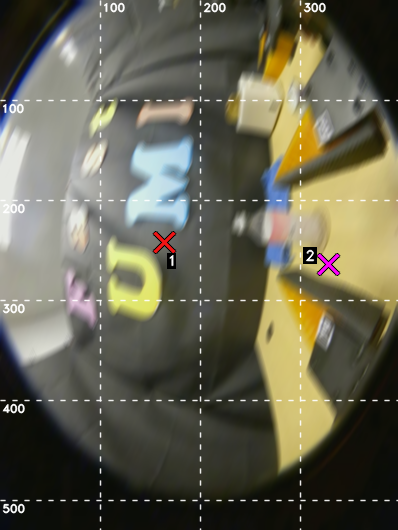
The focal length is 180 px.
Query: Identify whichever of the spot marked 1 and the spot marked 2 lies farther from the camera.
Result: spot marked 1
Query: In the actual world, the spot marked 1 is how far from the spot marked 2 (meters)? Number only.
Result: 0.629
